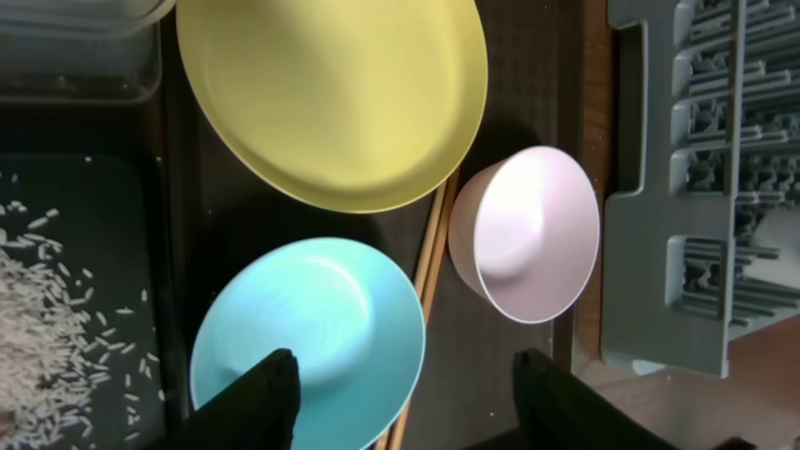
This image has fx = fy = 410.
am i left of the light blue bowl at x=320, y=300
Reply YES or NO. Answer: NO.
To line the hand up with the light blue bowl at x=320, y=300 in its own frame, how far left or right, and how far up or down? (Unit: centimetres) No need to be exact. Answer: It's 5 centimetres left and 8 centimetres down in the gripper's frame.
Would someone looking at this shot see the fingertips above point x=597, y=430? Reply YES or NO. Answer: YES.
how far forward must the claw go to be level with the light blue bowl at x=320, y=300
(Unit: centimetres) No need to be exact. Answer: Around 13 centimetres forward.
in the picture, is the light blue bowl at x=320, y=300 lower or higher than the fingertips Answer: In the picture, the light blue bowl at x=320, y=300 appears higher than the fingertips.
